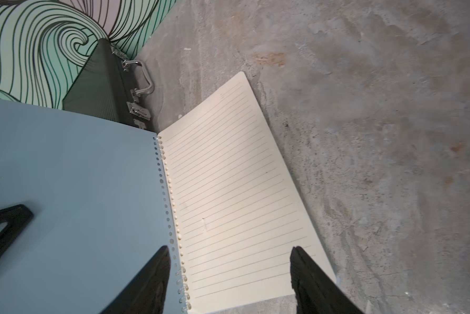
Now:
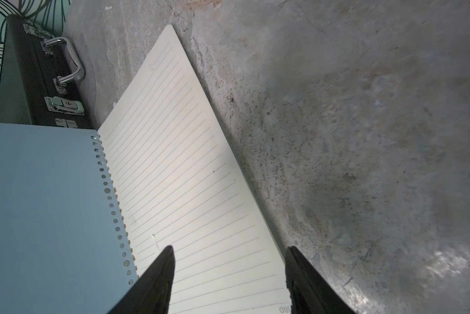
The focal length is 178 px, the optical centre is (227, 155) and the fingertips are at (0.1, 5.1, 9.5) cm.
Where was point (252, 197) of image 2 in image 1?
[297, 191]
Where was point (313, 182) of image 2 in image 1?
[343, 183]
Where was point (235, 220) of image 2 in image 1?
[281, 207]
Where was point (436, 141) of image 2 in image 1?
[419, 163]
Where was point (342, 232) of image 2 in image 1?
[362, 216]
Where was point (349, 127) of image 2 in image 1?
[368, 151]
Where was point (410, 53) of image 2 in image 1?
[404, 114]
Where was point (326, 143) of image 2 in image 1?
[353, 159]
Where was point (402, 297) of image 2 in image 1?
[400, 258]
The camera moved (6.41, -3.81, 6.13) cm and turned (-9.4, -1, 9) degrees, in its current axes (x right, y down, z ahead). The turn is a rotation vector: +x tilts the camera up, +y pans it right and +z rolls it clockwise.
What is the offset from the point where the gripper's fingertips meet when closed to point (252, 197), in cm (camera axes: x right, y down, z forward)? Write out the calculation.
Match in image 1: (297, 191)
Lens distortion: small
With the camera's turn undone = (297, 191) rotated by (9.4, 1, -9) degrees = (302, 150)
Parallax in x = 302 - 252 = 50 px
Pixels from centre = 302 - 227 = 75 px
Depth = (focal length * move right - pixels from centre * move ahead) / parallax = (178 * 6.41 - 75 * 6.13) / 50 = (1140.98 - 459.75) / 50 = 681.23 / 50 = 13.6 cm
Right of the camera ~ 2.0 cm
Down from the camera ~ 2.9 cm
Offset = (right, down, depth) - fingertips = (2.0, 2.9, 13.6) - (0.1, 5.1, 9.5) = (1.9, -2.2, 4.1) cm
Between the fingers? no
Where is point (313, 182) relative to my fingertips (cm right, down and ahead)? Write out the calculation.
Match in image 1: (343, 183)
Lens distortion: small
With the camera's turn undone = (343, 183) rotated by (9.4, 1, -9) degrees = (348, 135)
Parallax in y = 135 - 182 = -47 px
Pixels from centre = 135 - 155 = -20 px
Depth = (focal length * move down - pixels from centre * move ahead) / parallax = (178 * (-3.81) - (-20) * 6.13) / (-47) = (-678.18 - (-122.6)) / (-47) = -555.58 / (-47) = 11.8 cm
Right of the camera = (x - centre x) * depth / focal length = (313 - 227) * 11.8 / 178 = 5.7 cm
Down from the camera = (y - centre y) * depth / focal length = (182 - 155) * 11.8 / 178 = 1.8 cm
Offset = (right, down, depth) - fingertips = (5.7, 1.8, 11.8) - (0.1, 5.1, 9.5) = (5.6, -3.3, 2.3) cm
Between the fingers? no
